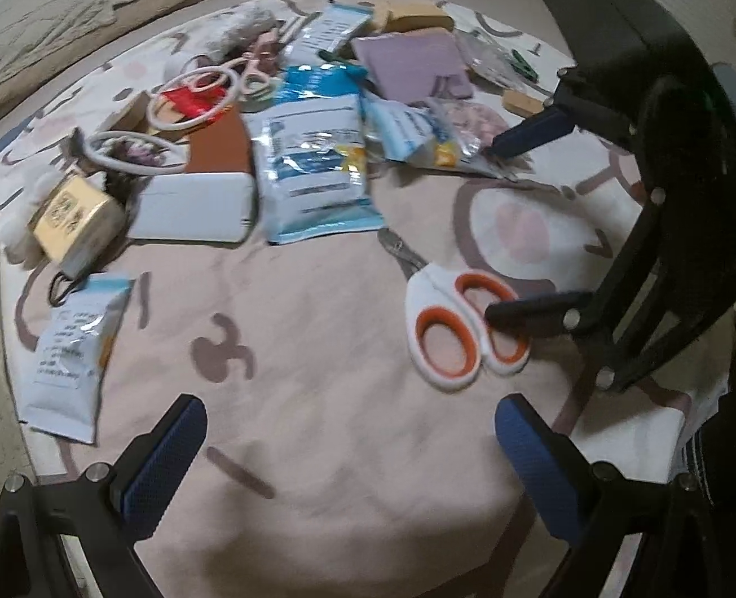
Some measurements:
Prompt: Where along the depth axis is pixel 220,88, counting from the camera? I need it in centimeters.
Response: Somewhere near 22.8 centimeters.

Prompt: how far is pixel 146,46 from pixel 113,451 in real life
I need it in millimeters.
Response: It comes to 459 millimeters.

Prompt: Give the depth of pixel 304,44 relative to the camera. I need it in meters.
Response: It's about 0.266 meters away.

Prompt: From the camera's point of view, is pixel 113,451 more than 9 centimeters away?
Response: Yes

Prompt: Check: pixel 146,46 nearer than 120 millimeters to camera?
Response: No

